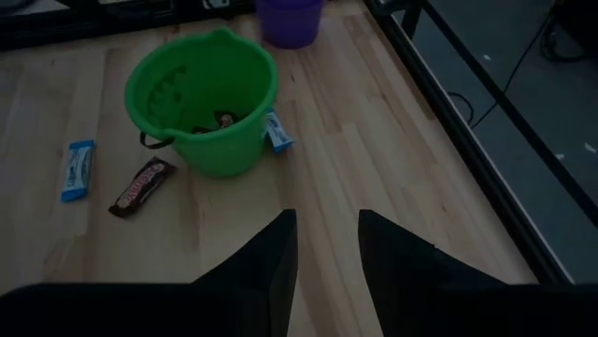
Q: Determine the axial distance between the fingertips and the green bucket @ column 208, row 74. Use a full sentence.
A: Only counting the approach direction, the green bucket is forward of the fingertip plane by 33.3 cm.
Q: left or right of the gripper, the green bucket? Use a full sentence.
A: Relative to the gripper, the green bucket is on the left.
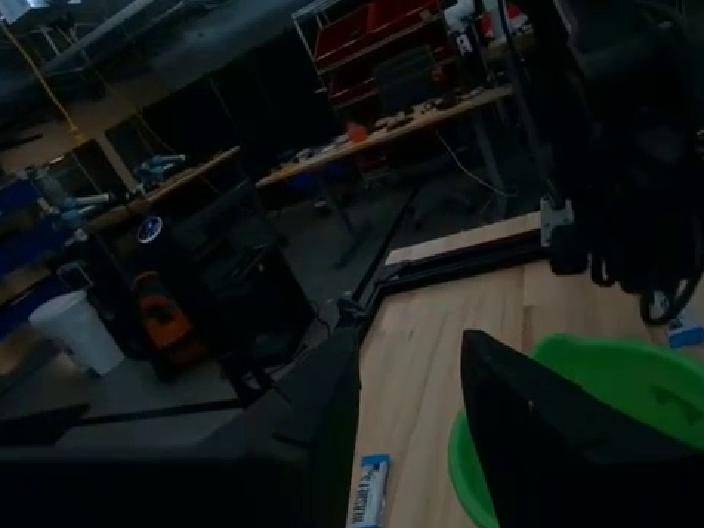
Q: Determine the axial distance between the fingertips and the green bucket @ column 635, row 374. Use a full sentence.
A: Only counting the approach direction, the green bucket is forward of the fingertip plane by 18.5 cm.
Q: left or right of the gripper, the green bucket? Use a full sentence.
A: Relative to the gripper, the green bucket is on the right.
